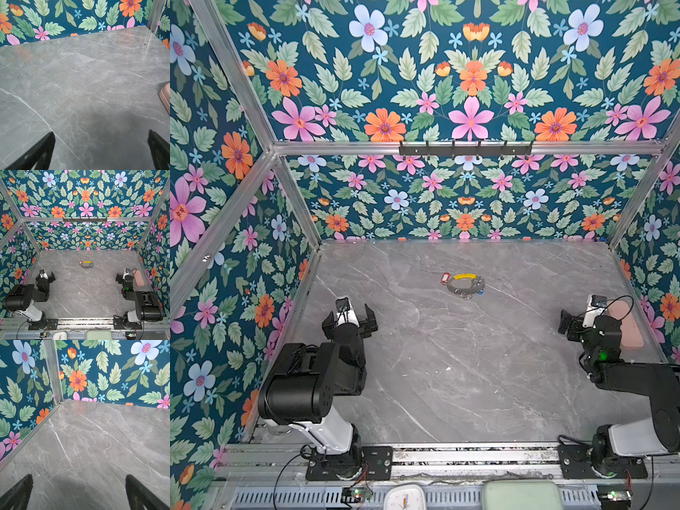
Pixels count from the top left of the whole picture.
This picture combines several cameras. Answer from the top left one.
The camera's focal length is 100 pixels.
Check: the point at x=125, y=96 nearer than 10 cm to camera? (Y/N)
N
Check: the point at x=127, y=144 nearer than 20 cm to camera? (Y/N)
Y
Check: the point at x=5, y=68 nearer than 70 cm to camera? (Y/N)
Y
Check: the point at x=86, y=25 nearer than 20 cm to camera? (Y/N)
N
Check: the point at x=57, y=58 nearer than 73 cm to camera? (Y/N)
Y
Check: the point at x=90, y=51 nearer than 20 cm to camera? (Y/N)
N
